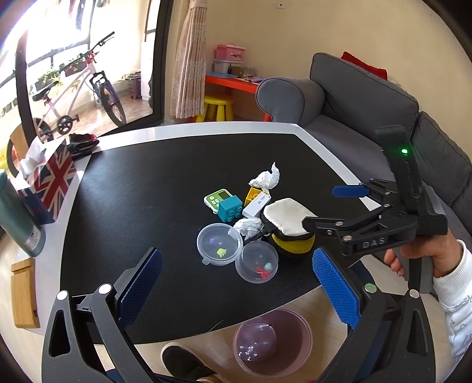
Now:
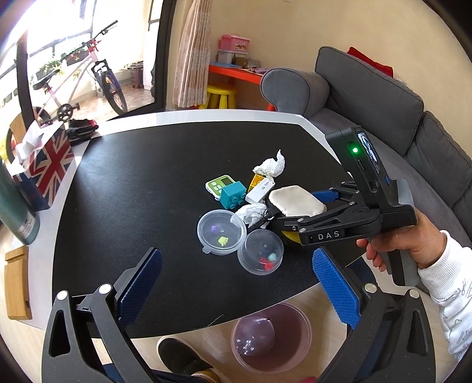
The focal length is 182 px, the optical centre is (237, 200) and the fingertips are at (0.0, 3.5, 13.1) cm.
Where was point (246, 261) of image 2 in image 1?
[243, 271]
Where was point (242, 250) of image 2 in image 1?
[240, 260]
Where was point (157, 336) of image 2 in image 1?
[160, 341]
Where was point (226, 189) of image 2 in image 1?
[223, 204]
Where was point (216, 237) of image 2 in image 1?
[214, 248]
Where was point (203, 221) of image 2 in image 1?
[203, 233]
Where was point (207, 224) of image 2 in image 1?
[206, 236]
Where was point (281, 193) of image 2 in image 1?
[276, 206]
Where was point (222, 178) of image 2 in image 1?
[220, 192]
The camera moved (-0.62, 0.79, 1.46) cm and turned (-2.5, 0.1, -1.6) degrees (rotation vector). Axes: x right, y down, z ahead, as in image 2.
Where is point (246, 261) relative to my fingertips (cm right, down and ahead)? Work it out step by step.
Same point in image 1: (243, 271)
Lens distortion: small
With the camera's turn undone = (243, 271) rotated by (2.5, -0.1, 1.6) degrees = (241, 262)
Parallax in x = 241 - 246 = -5 px, too small to triangulate
Depth by eye ≈ 21.2 cm
Right of the camera ≈ 1.0 cm
Down from the camera ≈ 7.5 cm
Offset = (right, down, depth) - fingertips = (1.0, 7.5, 21.2) - (0.0, 3.5, 13.1) = (1.0, 4.0, 8.1) cm
Between the fingers? no
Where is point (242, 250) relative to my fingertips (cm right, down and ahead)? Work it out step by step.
Same point in image 1: (240, 260)
Lens distortion: small
With the camera's turn undone = (240, 260) rotated by (2.5, -0.1, 1.6) degrees = (238, 251)
Parallax in x = 238 - 242 = -4 px, too small to triangulate
Depth by eye ≈ 21.5 cm
Right of the camera ≈ 0.6 cm
Down from the camera ≈ 6.1 cm
Offset = (right, down, depth) - fingertips = (0.6, 6.1, 21.5) - (0.0, 3.5, 13.1) = (0.6, 2.6, 8.4) cm
Between the fingers? no
